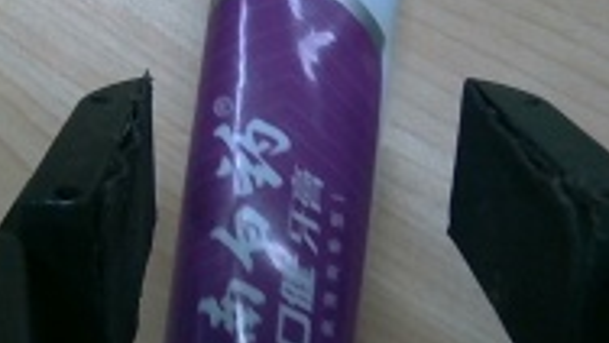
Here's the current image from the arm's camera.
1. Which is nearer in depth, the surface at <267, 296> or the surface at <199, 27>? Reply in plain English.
The surface at <267, 296> sits closer.
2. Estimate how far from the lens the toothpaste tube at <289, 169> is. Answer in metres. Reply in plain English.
It's 0.121 m away.
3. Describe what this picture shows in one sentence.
A shiny purple toothpaste tube with pale Chinese lettering lies on a light tabletop between two black gripper fingers.
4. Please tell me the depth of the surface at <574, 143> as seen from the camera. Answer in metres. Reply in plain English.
Roughly 0.081 m from the viewpoint.
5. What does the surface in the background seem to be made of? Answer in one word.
Wood
